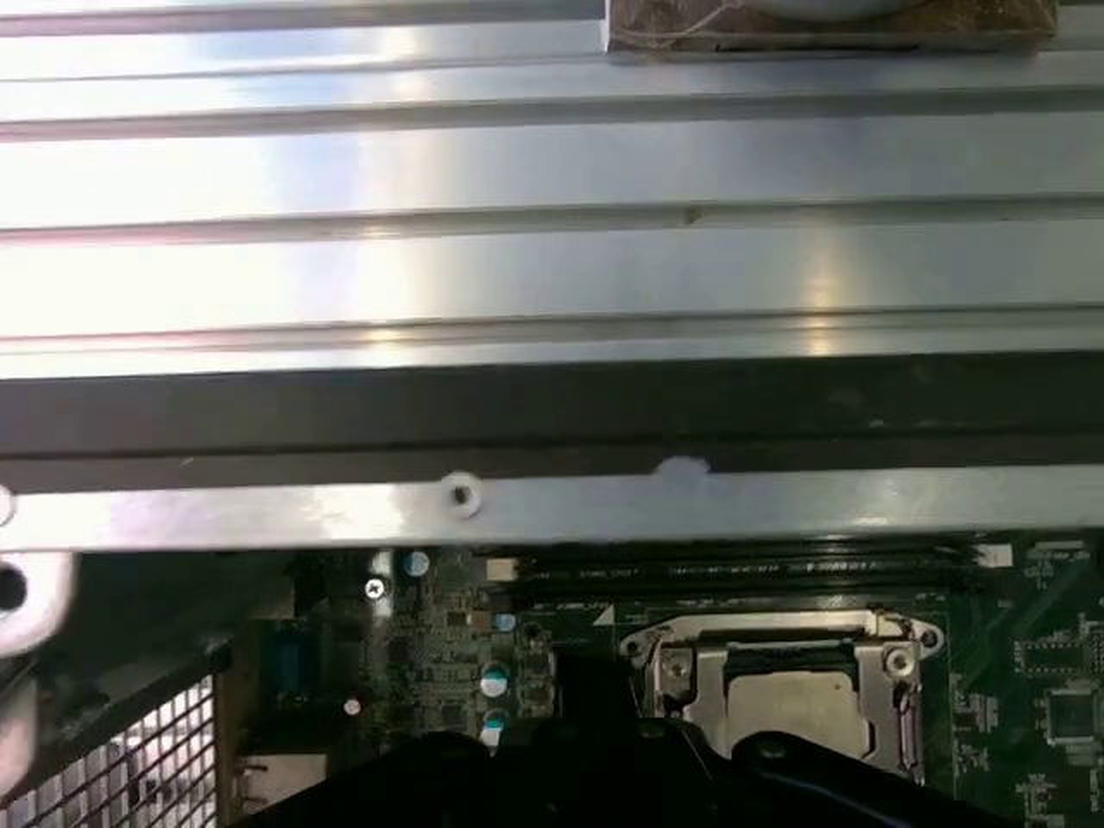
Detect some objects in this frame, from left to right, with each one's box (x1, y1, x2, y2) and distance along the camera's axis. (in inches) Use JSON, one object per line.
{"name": "metal mesh grille", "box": [0, 678, 217, 828], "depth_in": 6.1}
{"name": "green computer motherboard", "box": [267, 536, 1104, 828], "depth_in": 8.6}

